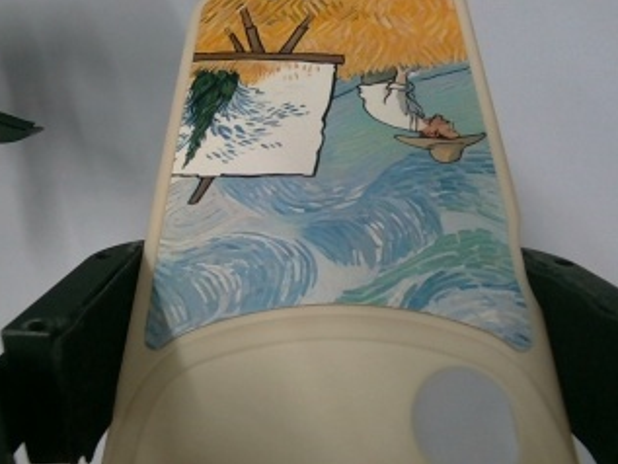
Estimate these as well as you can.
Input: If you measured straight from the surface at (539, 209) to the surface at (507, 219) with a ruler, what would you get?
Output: 0.130 m
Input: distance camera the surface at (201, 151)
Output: 0.085 m
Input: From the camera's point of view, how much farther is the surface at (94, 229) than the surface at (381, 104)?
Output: 0.112 m
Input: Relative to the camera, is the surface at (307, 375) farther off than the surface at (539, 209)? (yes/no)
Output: No
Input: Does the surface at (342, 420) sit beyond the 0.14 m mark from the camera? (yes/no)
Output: No
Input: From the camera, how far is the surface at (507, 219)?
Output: 0.080 m
